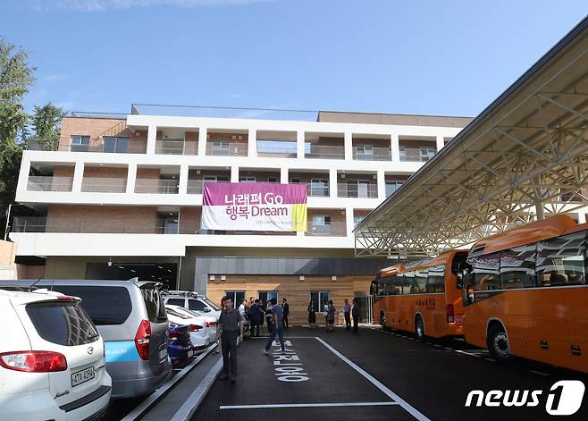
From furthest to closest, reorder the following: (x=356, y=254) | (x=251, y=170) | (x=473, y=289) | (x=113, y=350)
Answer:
(x=251, y=170), (x=356, y=254), (x=473, y=289), (x=113, y=350)

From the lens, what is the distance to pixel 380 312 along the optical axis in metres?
22.7

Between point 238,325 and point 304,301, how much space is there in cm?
1911

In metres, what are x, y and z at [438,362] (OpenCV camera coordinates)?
(3.75, 3.95, 10.70)

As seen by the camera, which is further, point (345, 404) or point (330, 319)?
point (330, 319)

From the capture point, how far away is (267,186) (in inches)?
1203

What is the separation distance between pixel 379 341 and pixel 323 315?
11230mm

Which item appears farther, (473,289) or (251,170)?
(251,170)

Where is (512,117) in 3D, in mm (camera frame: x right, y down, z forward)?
(6519, -2773, 12297)

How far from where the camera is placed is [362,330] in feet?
74.5

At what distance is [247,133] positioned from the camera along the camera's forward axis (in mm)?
36062

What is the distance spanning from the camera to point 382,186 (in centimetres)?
3381

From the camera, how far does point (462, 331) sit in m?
13.7

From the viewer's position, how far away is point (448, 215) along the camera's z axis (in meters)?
20.6

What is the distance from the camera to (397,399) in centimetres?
686

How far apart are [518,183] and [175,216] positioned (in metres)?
27.6

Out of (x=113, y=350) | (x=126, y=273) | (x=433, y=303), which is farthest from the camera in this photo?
(x=126, y=273)

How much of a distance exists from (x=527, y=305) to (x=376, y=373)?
3780 mm

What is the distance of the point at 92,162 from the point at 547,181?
30.9 m

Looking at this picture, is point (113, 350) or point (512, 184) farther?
point (512, 184)

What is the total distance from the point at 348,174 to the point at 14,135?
93.6 feet

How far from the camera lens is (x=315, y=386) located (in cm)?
796

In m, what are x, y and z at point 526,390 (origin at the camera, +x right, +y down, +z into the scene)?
(4.25, 3.28, 7.52)
